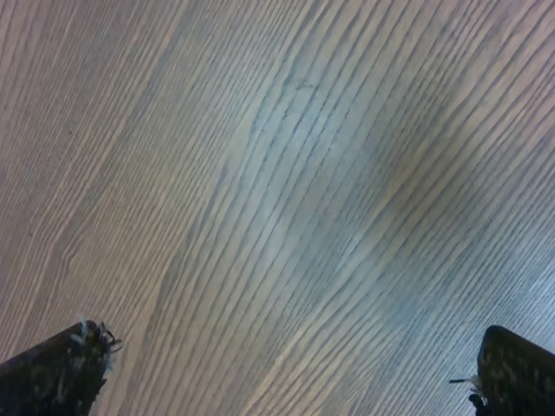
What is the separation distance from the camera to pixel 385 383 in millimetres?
302

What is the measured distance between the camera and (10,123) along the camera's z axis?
13.46 inches

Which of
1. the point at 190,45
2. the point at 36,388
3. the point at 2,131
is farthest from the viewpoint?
the point at 2,131

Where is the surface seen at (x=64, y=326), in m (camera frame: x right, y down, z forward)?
(-0.200, 0.111, 0.361)

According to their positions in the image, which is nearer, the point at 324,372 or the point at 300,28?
the point at 300,28

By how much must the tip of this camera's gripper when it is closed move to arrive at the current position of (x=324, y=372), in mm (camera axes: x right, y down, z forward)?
(34, 103, 217)

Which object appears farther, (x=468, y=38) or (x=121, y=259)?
(x=121, y=259)

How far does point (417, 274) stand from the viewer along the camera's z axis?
11.19 inches

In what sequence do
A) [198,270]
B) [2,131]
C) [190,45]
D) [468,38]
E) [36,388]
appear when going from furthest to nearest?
[2,131] > [198,270] > [190,45] > [468,38] > [36,388]

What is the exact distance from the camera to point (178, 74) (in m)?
0.302

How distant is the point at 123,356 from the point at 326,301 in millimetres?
198

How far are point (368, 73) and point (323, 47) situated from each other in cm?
3.9

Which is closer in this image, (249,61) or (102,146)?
(249,61)

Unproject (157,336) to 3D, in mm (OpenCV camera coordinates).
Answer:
(-106, 115, 341)

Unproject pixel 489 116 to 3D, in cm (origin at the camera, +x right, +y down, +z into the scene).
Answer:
(15.2, -6.6, 25.8)

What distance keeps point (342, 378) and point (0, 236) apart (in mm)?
337

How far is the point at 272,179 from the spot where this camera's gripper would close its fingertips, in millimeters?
212

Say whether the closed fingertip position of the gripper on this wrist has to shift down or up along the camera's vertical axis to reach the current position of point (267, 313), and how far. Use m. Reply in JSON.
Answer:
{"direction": "down", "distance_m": 0.054}

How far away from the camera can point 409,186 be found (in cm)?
27.7

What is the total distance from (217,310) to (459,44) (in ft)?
0.917

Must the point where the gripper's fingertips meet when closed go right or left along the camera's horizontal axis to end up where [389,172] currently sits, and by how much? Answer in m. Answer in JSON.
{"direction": "right", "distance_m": 0.079}

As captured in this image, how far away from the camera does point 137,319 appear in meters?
0.343

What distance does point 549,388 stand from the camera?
2.61 inches

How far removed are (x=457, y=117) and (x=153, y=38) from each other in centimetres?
24.2

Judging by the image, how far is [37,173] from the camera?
34.4 centimetres

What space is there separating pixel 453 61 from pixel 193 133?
203 mm

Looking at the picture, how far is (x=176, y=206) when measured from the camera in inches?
12.56
